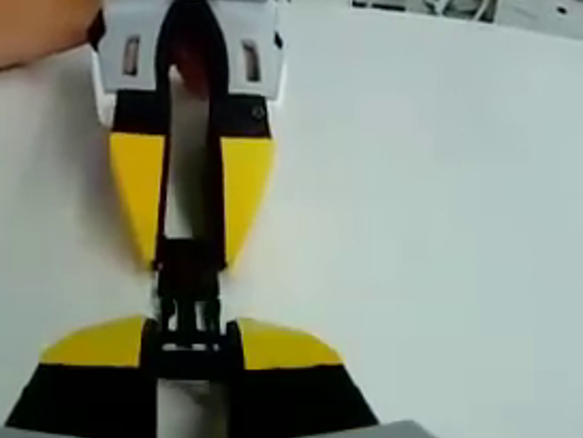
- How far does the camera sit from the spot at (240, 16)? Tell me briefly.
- 0.186m from the camera.
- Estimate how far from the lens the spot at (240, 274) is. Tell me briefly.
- It's about 0.168m away.
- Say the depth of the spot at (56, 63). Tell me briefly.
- 0.320m or so.
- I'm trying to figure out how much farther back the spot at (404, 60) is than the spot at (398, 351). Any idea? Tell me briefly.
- by 0.278m
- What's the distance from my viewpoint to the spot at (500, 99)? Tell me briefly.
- 0.373m from the camera.
